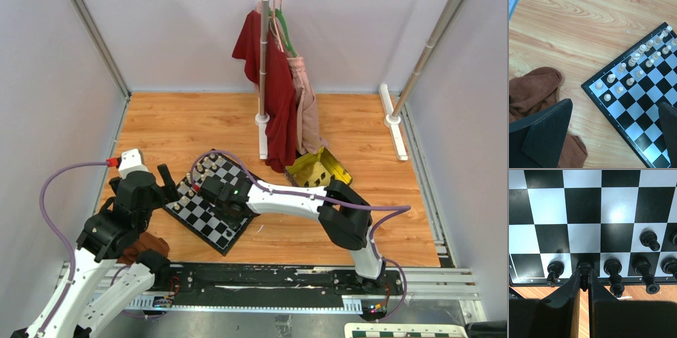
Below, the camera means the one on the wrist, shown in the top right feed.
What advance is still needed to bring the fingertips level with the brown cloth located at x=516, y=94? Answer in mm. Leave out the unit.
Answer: 95
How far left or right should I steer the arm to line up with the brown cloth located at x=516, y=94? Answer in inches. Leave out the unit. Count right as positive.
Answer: -7.9
